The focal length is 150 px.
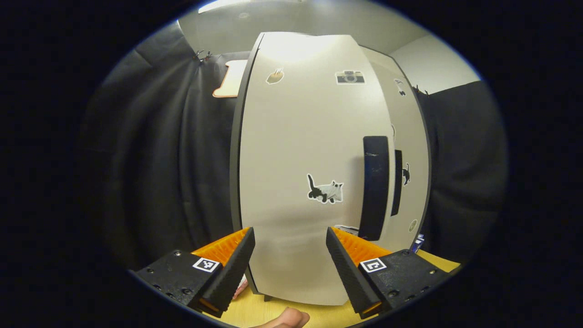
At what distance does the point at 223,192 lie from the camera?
0.626 m

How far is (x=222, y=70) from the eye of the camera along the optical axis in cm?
56.9

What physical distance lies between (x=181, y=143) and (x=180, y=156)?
0.067 metres

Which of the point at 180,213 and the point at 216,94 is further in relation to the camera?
the point at 216,94

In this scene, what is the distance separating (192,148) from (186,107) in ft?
0.823

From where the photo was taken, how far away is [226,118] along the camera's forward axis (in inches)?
23.64

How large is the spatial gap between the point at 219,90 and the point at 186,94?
0.192m

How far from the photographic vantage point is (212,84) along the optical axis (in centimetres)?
57.0

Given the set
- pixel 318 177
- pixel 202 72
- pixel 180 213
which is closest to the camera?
pixel 318 177

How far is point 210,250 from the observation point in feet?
0.265

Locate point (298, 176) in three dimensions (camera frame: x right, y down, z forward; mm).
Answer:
(10, 13, 185)

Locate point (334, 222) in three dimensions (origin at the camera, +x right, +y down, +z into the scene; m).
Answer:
(0.055, 0.079, 0.163)

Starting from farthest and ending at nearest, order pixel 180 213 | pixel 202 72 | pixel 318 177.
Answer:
pixel 202 72
pixel 180 213
pixel 318 177

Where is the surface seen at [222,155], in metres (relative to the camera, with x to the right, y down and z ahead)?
(-0.310, -0.063, 0.615)

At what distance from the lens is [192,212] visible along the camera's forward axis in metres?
0.549

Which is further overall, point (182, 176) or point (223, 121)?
point (223, 121)

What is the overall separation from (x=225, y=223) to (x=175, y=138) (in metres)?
0.517

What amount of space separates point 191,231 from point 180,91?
30.48 inches

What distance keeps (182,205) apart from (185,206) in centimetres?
1.7

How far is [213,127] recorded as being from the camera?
59.6cm

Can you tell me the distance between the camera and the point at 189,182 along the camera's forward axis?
1.814ft

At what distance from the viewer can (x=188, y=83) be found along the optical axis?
19.97 inches

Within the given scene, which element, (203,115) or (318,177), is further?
(203,115)
